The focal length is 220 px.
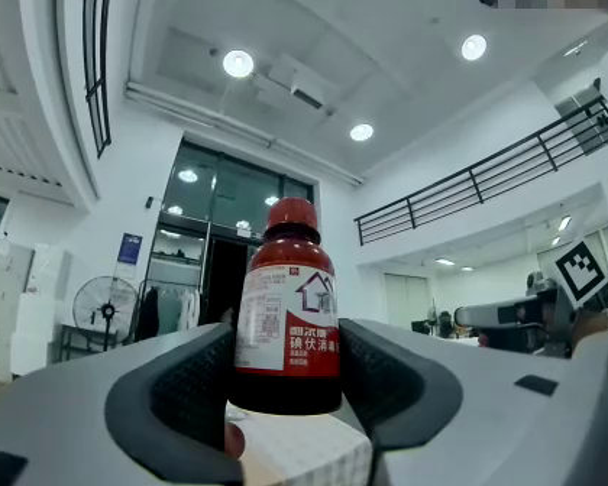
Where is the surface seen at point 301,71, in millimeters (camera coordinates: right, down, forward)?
(24, -3362, 3542)

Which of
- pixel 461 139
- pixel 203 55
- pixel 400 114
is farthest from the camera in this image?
pixel 400 114

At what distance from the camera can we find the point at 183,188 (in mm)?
3883

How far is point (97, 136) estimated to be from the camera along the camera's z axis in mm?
2256

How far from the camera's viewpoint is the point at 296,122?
5.312 metres

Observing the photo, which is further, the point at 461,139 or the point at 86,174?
the point at 461,139

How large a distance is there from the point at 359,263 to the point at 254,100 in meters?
5.113

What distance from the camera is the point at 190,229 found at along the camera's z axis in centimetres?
372.8

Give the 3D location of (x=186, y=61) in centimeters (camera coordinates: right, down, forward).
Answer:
(-251.3, -392.6, 336.8)

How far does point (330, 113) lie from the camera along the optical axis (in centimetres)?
510.7

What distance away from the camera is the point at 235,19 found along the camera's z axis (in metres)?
2.774

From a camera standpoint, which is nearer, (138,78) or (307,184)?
(138,78)

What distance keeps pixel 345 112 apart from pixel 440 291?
6.779 m

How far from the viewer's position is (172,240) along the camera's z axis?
3.542 metres

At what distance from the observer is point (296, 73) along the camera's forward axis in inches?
139.91

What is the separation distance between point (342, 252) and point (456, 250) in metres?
2.920

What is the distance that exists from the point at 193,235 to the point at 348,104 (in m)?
4.823

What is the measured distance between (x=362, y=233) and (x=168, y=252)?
4934 mm

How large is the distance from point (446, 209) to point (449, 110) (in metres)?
2.686

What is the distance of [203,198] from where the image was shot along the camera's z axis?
413.8cm

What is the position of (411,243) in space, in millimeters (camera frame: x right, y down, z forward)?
(2556, 53, 4994)

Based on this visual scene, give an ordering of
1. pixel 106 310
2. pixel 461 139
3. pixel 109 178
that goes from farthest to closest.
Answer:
pixel 461 139
pixel 109 178
pixel 106 310
